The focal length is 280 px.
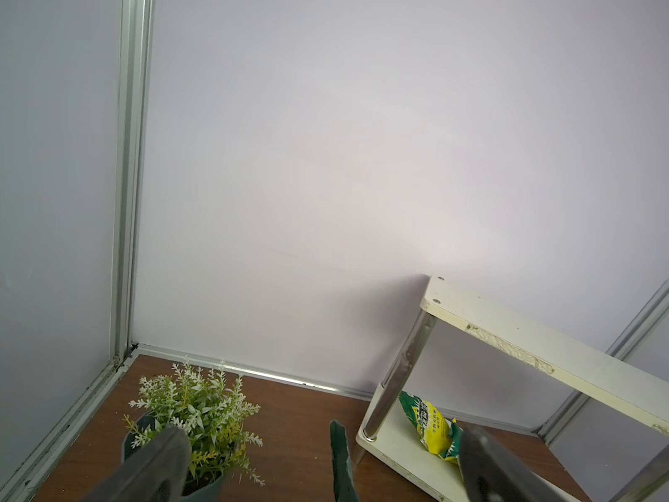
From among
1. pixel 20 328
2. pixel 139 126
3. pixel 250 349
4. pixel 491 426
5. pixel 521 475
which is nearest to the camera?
pixel 521 475

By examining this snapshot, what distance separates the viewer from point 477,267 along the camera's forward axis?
631 millimetres

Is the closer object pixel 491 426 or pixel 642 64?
pixel 642 64

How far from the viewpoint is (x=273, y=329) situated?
628 millimetres

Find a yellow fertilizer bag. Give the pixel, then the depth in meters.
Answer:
[430, 420], 0.548 meters

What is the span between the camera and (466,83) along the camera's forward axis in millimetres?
519

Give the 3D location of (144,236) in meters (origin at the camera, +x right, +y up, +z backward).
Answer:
(-0.376, 0.026, -0.537)

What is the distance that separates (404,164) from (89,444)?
0.680m

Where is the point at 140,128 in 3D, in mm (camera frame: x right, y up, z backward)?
(-331, 194, -475)

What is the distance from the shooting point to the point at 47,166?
1.084 feet

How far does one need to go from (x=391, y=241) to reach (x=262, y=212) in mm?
266

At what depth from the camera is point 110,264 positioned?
1.655 ft

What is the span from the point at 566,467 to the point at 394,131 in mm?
908

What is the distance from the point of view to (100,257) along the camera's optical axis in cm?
46.9

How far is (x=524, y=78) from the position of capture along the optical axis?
528 mm

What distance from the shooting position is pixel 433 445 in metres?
0.535

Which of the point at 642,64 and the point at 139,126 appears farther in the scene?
the point at 642,64

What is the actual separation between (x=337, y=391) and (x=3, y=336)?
0.589m
